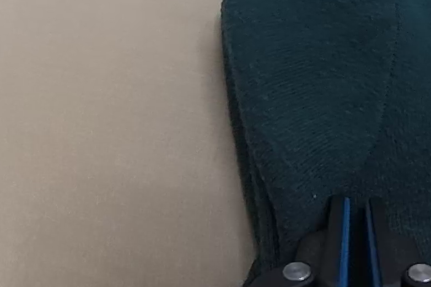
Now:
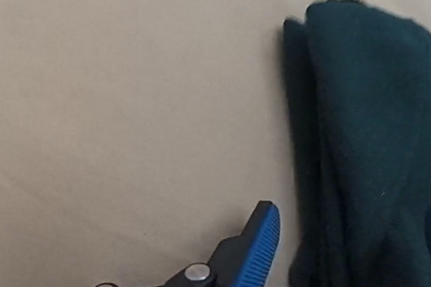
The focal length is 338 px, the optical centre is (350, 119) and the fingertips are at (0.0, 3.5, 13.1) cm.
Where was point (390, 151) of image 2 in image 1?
[334, 137]
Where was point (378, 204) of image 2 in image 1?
[309, 211]
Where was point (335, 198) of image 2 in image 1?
[263, 208]
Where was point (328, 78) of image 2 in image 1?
[237, 64]
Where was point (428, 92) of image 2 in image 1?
[403, 41]
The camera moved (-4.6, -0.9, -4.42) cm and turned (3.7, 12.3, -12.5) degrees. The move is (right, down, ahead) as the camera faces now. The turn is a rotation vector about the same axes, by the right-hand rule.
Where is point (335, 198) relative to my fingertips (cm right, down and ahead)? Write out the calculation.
In image 1: (263, 208)
Lens distortion: small
Without the rotation = (263, 208) rotated by (-3.7, -12.3, 12.5) degrees = (155, 209)
Disparity in x = 155 - 335 = -180 px
Pixels from centre = 155 - 350 = -195 px
Depth = (focal length * move right - pixels from centre * move ahead) / disparity = (338 * (-4.6) - (-195) * (-4.42)) / (-180) = (-1554.8 - 861.9) / (-180) = -2416.7 / (-180) = 13.4 cm
Right of the camera = (x - centre x) * depth / focal length = (335 - 350) * 13.4 / 338 = -0.6 cm
Down from the camera = (y - centre y) * depth / focal length = (198 - 119) * 13.4 / 338 = 3.1 cm
Offset = (right, down, depth) - fingertips = (-0.6, 3.1, 13.4) - (0.0, 3.5, 13.1) = (-0.6, -0.4, 0.3) cm
Between the fingers? yes
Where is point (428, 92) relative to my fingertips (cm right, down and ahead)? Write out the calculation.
In image 1: (403, 41)
Lens distortion: small
Without the rotation = (403, 41) rotated by (-3.7, -12.3, 12.5) degrees = (343, 70)
Disparity in x = 343 - 428 = -85 px
Pixels from centre = 343 - 350 = -7 px
Depth = (focal length * move right - pixels from centre * move ahead) / disparity = (338 * (-4.6) - (-7) * (-4.42)) / (-85) = (-1554.8 - 30.94) / (-85) = -1585.74 / (-85) = 18.7 cm
Right of the camera = (x - centre x) * depth / focal length = (428 - 350) * 18.7 / 338 = 4.3 cm
Down from the camera = (y - centre y) * depth / focal length = (92 - 119) * 18.7 / 338 = -1.5 cm
Offset = (right, down, depth) - fingertips = (4.3, -1.5, 18.7) - (0.0, 3.5, 13.1) = (4.3, -5.0, 5.6) cm
Between the fingers? no
